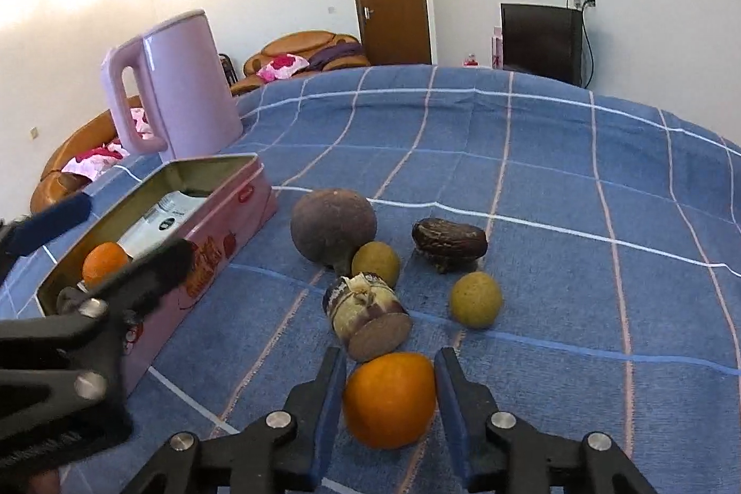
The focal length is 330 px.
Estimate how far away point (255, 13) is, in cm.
280.3
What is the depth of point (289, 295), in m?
0.18
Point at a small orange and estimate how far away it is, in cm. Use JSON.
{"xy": [109, 257], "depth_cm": 19.1}
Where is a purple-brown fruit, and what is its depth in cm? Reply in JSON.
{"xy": [331, 221], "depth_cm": 16.9}
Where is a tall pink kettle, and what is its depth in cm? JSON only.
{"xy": [189, 103], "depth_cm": 33.0}
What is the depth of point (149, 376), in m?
0.15
